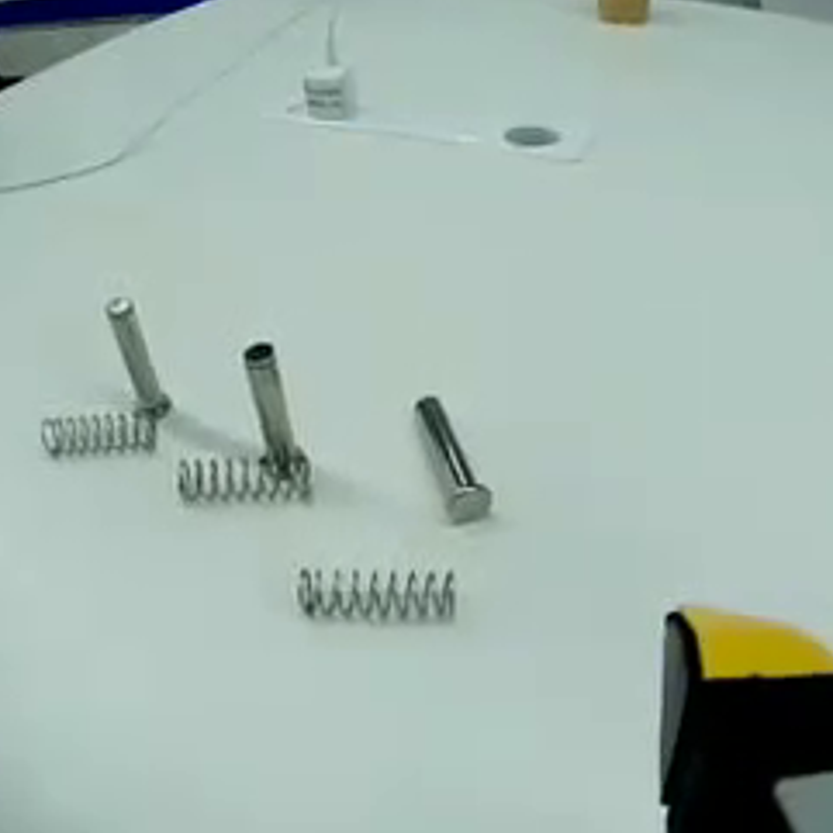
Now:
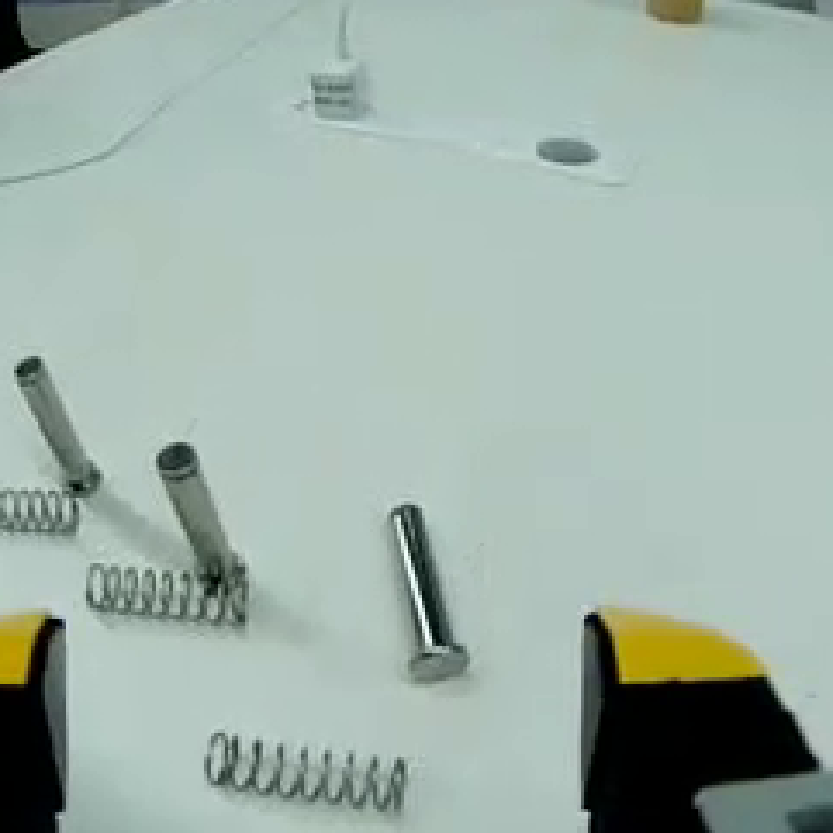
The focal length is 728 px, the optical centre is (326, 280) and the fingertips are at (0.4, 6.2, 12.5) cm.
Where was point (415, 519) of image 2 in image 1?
[435, 407]
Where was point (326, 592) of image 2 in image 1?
[372, 467]
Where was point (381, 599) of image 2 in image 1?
[417, 468]
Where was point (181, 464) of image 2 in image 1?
[263, 357]
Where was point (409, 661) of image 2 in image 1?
[447, 504]
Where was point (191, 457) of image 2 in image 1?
[270, 354]
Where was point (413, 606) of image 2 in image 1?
[444, 465]
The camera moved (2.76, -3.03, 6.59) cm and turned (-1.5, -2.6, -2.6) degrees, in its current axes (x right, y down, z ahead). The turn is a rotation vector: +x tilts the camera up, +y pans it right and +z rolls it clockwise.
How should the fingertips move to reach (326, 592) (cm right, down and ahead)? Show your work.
In image 1: (372, 467)
Lens distortion: too large to triangulate
Estimated depth: about 21.1 cm
Right of the camera: about 0.0 cm
Down from the camera: about 9.7 cm
Offset = (right, down, depth) - fingertips = (0.0, 9.7, 21.1) - (0.4, 6.2, 12.5) = (-0.4, 3.5, 8.6) cm
Between the fingers? no
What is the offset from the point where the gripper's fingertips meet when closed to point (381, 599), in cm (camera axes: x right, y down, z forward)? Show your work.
In image 1: (417, 468)
Lens distortion: too large to triangulate
Estimated depth: about 20.7 cm
Right of the camera: about 1.7 cm
Down from the camera: about 9.7 cm
Offset = (right, down, depth) - fingertips = (1.7, 9.7, 20.7) - (0.4, 6.2, 12.5) = (1.3, 3.5, 8.2) cm
Between the fingers? no
